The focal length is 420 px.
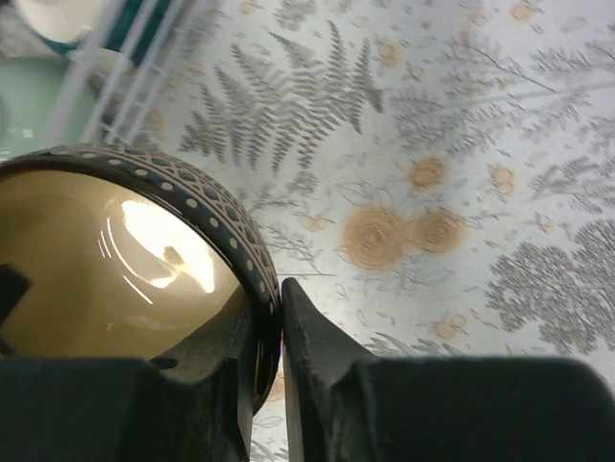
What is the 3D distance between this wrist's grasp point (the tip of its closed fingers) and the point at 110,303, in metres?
0.068

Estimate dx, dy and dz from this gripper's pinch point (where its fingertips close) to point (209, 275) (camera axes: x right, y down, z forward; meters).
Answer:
(-0.024, -0.003, 0.007)

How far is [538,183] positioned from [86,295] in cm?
25.9

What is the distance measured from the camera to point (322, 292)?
30.6cm

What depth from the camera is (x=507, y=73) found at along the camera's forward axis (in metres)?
0.264

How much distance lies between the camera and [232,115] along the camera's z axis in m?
0.308

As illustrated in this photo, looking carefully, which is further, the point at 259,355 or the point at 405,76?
the point at 405,76

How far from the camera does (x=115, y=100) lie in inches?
13.06

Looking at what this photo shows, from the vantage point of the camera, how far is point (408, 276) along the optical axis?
0.290m

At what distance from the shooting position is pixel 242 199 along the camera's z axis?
0.313 metres

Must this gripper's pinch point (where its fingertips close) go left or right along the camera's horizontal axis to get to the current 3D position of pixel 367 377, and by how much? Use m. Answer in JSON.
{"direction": "right", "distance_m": 0.019}

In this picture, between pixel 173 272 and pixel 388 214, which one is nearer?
pixel 173 272

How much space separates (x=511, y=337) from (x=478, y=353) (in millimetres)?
23

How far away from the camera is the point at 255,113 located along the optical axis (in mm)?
304

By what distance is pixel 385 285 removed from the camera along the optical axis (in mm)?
295

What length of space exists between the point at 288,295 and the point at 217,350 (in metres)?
0.044

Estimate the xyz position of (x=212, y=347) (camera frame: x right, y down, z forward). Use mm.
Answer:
(-19, 24, 83)

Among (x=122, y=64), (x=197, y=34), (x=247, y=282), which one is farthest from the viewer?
(x=197, y=34)

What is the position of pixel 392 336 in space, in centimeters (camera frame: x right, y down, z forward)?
(5.9, 7.4, 29.7)

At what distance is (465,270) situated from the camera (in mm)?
281

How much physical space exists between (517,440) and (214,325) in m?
0.075

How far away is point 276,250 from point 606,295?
8.28 inches

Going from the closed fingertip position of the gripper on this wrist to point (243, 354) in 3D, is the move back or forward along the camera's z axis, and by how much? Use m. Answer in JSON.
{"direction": "back", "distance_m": 0.063}

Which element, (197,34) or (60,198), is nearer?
(60,198)

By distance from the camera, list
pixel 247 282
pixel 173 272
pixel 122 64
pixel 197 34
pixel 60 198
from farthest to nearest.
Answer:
pixel 197 34
pixel 122 64
pixel 173 272
pixel 60 198
pixel 247 282

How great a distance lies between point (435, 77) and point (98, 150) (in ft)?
0.748

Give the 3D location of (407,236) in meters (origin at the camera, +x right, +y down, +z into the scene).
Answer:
(0.067, 0.004, 0.288)
